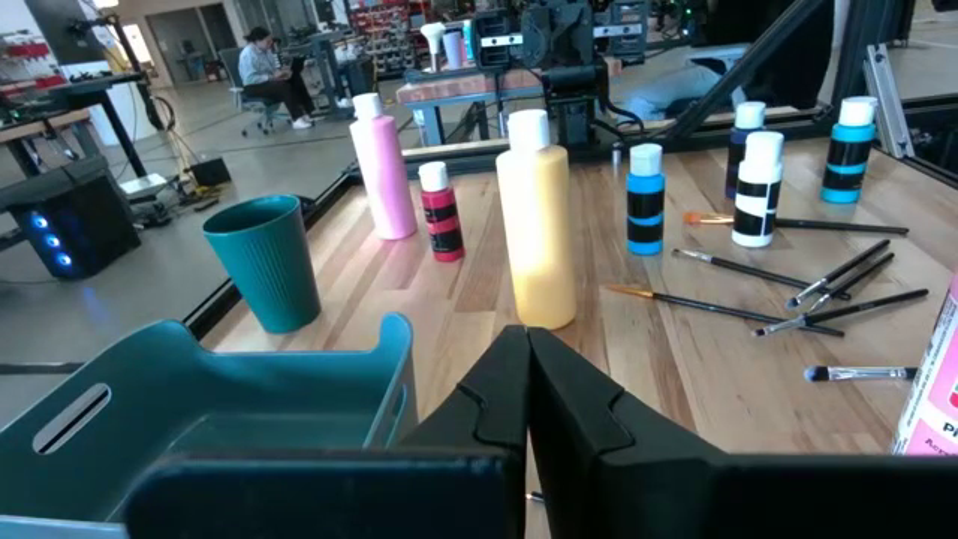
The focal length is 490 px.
<question>If the tall pink squeeze bottle near (374, 134) slid steadily rightward across the picture while the white cap near (527, 120) stayed put, would their side-to-side gap shrink at first?</question>
<answer>Yes.</answer>
<question>Suppose the tall yellow bottle near (533, 163) leans over sideways onto the tall pink squeeze bottle near (374, 134). Which side of the tall yellow bottle near (533, 163) should be propped, left or right, camera's view?</question>
<answer>Left.</answer>
<question>If someone assumed the tall pink squeeze bottle near (374, 134) was exactly as large as the white cap near (527, 120), would they overestimate or underestimate the size of the tall pink squeeze bottle near (374, 134)?</question>
<answer>Underestimate.</answer>
